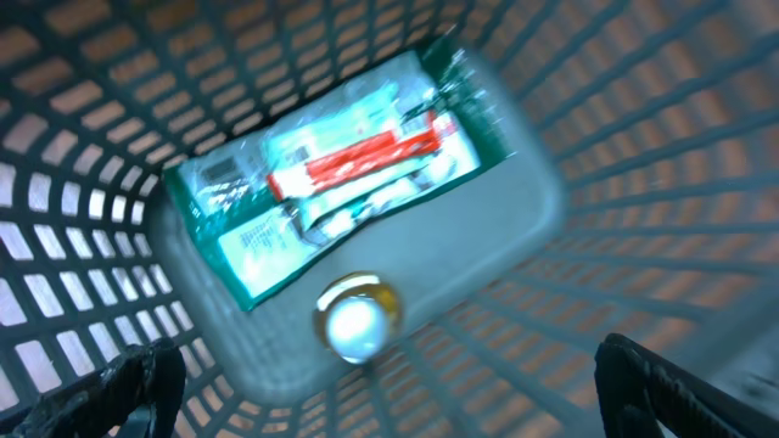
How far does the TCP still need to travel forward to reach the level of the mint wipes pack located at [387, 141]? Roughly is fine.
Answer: Roughly 27 centimetres
